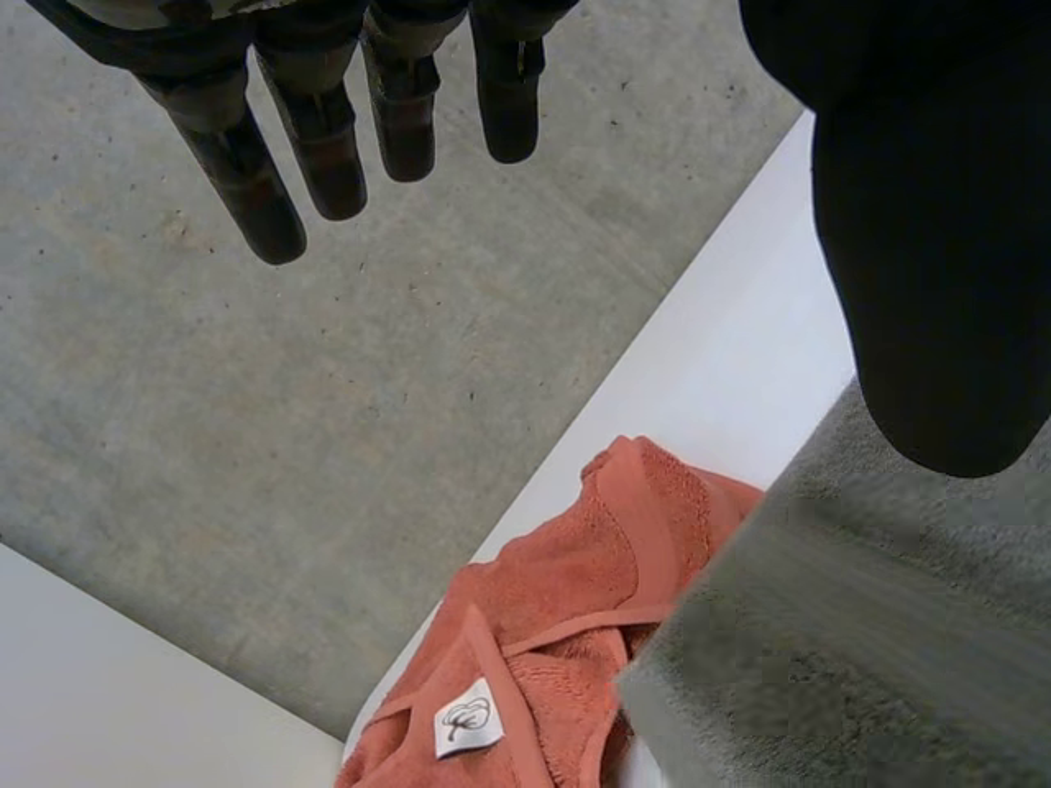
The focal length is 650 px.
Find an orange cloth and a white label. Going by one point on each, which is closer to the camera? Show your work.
Orange cloth: pixel (549, 619), depth: about 35.7 cm
White label: pixel (468, 723), depth: about 31.6 cm
Compare the depths: 31.6 < 35.7
Answer: white label
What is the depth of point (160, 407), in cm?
59.5
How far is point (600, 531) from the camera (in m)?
0.359
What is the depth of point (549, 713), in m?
0.294
